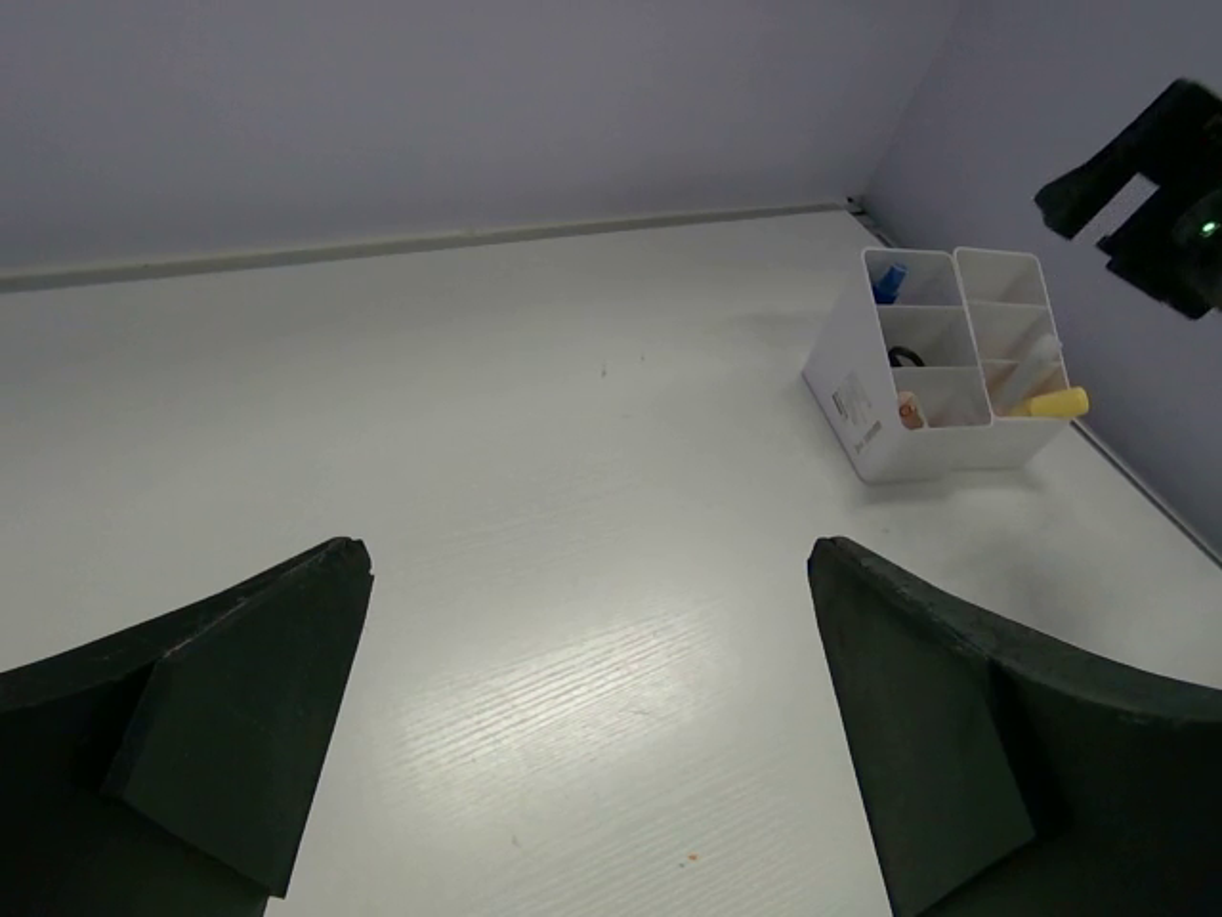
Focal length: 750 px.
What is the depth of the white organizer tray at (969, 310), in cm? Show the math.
Actual size ≈ 19.3 cm
Edges: (919, 250), (945, 474)
Apparent size = √((945 - 919)² + (474 - 250)²) = 226 px
Depth = focal length · actual size / apparent size = 750 · 19.3 / 226 = 64.0 cm
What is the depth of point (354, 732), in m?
0.413
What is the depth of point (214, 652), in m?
0.094
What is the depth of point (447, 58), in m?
0.614
